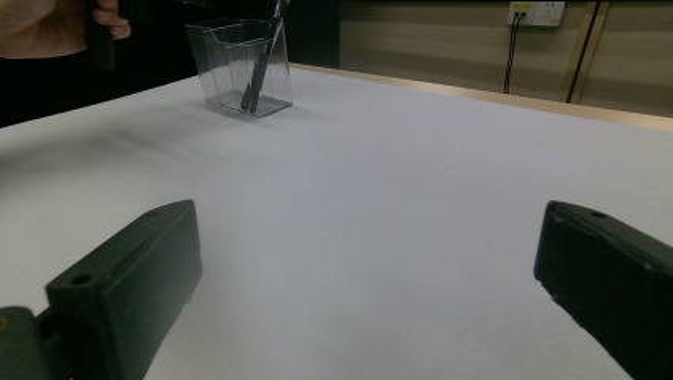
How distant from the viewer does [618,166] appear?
279 mm

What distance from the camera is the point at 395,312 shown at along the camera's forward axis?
179mm

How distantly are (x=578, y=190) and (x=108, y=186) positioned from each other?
1.269 feet

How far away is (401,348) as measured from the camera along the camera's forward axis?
0.16 metres

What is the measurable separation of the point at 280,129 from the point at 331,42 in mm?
1092

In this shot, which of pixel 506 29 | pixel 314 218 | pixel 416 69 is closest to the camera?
pixel 314 218

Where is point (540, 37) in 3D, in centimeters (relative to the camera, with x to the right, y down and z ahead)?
(73.4, -55.1, 123.8)

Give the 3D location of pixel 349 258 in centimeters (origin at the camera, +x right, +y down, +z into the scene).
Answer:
(0.8, 4.2, 21.3)

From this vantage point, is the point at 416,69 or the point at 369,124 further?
the point at 416,69

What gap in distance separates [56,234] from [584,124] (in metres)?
0.48

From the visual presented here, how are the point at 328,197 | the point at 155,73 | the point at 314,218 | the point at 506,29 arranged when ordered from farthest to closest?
the point at 506,29, the point at 155,73, the point at 328,197, the point at 314,218

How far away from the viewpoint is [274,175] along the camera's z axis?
0.995ft

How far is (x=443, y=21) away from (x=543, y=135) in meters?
1.27

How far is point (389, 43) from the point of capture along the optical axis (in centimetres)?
158.9

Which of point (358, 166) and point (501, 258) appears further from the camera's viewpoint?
point (358, 166)

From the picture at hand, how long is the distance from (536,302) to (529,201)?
0.311 ft

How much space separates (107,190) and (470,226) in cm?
30.1

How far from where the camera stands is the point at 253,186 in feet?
0.95

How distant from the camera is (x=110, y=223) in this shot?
0.26 metres

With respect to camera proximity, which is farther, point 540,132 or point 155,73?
point 155,73

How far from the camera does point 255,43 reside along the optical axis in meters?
0.39

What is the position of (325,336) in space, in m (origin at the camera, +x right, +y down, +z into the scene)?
(-0.005, 0.072, 0.170)

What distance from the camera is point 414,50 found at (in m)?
1.53
